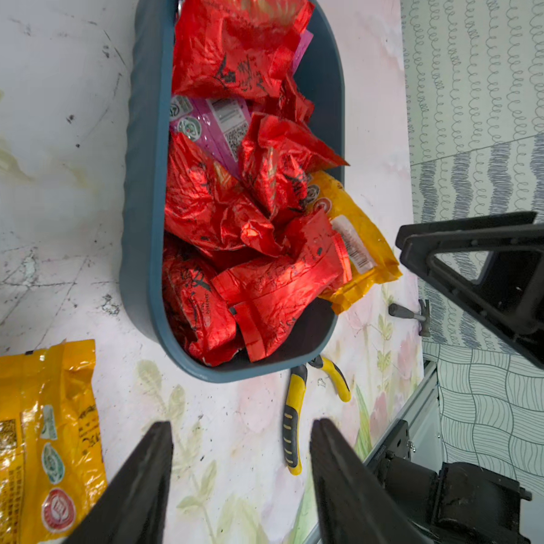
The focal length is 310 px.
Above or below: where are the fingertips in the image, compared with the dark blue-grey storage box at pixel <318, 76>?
below
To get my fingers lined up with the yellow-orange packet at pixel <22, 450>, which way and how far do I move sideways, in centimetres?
9.1 cm left
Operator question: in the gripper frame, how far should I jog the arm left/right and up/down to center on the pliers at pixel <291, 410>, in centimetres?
4.6 cm right; 15.3 cm down
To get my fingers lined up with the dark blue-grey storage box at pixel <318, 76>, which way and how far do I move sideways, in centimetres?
6.3 cm right
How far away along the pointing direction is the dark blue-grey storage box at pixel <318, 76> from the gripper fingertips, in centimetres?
22.6 cm
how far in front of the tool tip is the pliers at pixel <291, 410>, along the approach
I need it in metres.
0.134 m
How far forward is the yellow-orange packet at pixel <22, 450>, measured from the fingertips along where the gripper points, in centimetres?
1.8 cm
